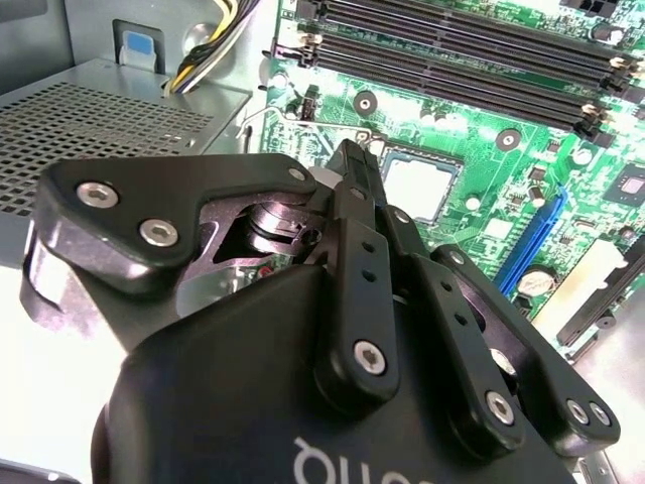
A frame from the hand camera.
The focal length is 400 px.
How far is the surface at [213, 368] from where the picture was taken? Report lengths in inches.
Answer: 2.4
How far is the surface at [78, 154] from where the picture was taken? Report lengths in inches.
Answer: 5.4
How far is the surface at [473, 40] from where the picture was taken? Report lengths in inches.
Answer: 6.8
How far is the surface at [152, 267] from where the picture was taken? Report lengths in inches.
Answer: 2.7
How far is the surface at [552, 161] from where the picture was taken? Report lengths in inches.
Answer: 8.1
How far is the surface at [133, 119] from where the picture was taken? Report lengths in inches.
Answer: 6.5
